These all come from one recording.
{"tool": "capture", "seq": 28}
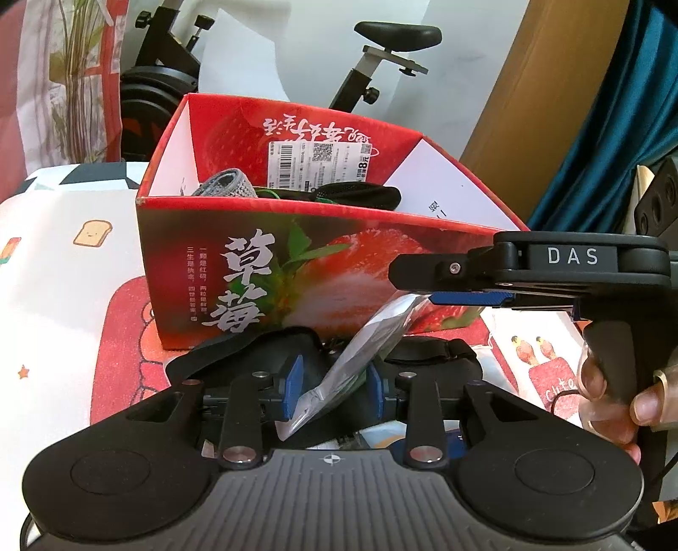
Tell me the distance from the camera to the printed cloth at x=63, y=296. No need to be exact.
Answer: 206 millimeters
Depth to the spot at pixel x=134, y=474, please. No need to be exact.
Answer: 46 millimeters
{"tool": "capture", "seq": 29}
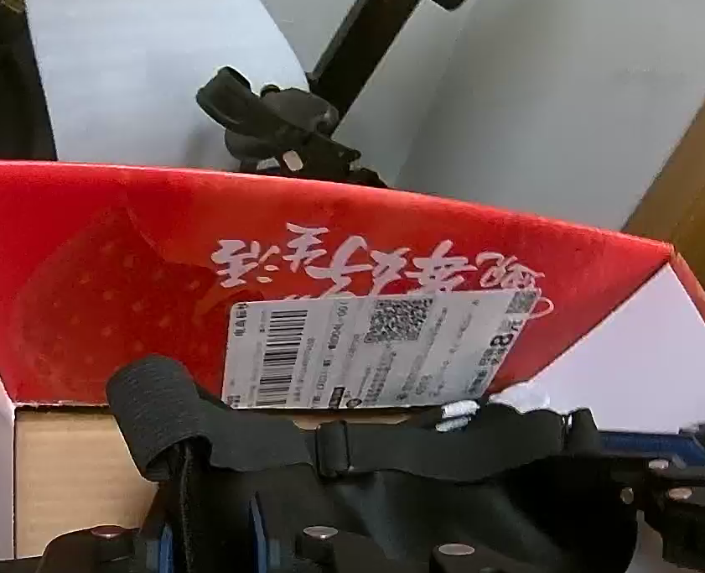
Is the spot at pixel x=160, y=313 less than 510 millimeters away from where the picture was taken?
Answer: Yep
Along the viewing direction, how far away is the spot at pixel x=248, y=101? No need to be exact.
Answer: 576 millimeters
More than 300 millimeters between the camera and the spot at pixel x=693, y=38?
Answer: Yep
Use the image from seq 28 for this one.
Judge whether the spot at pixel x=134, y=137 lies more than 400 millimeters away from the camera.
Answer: Yep
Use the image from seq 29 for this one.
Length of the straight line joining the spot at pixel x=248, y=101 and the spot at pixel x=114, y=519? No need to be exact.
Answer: 448 millimeters
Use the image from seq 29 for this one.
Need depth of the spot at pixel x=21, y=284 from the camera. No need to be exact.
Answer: 180 millimeters
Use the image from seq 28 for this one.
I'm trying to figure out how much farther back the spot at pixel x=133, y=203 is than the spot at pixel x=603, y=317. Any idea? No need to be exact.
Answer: 201 millimeters
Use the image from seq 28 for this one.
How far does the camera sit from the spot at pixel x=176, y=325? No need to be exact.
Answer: 195 millimeters
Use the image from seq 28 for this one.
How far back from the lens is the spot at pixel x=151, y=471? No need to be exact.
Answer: 48 millimeters
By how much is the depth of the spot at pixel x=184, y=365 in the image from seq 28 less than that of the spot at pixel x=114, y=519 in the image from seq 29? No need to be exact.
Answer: 40 millimeters
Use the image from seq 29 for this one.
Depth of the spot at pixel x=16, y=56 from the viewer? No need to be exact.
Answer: 603 millimeters
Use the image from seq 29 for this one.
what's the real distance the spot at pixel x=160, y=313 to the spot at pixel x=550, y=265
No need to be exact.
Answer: 157 millimeters
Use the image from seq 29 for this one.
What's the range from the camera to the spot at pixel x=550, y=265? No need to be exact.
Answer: 254 millimeters
